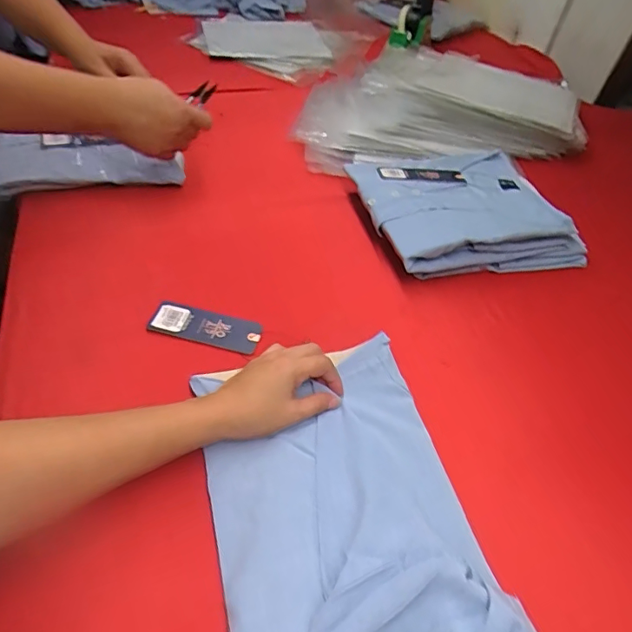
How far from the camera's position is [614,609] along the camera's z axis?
44.0 centimetres

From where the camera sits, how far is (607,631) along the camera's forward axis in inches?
17.02

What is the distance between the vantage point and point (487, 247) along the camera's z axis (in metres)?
0.62

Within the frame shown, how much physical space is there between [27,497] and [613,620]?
0.49 meters

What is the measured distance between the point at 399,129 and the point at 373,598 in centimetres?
74.1

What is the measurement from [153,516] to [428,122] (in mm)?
770

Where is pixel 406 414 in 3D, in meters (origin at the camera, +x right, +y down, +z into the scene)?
(0.089, 0.097, 0.488)

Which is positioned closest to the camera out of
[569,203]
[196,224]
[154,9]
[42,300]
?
[42,300]

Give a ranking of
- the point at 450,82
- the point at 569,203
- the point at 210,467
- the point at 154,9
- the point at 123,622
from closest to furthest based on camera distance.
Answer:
the point at 123,622 < the point at 210,467 < the point at 569,203 < the point at 450,82 < the point at 154,9

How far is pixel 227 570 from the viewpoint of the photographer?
1.244 feet

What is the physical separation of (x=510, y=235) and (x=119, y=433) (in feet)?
1.68

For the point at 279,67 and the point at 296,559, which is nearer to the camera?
the point at 296,559

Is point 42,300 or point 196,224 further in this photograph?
point 196,224

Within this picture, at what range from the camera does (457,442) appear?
52.6cm

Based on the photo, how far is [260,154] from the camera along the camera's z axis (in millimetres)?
1036

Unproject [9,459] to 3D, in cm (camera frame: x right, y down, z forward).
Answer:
(-20.2, 9.5, 32.8)

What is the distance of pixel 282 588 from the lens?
1.179 feet

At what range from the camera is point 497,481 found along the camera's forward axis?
0.51m

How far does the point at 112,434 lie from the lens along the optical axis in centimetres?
37.3

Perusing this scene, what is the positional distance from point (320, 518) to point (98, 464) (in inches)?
6.80

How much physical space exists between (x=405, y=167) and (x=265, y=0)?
0.83 metres

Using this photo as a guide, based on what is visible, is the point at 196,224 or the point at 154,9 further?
the point at 154,9

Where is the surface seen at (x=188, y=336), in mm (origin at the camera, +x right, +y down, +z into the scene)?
(-139, 22, 545)
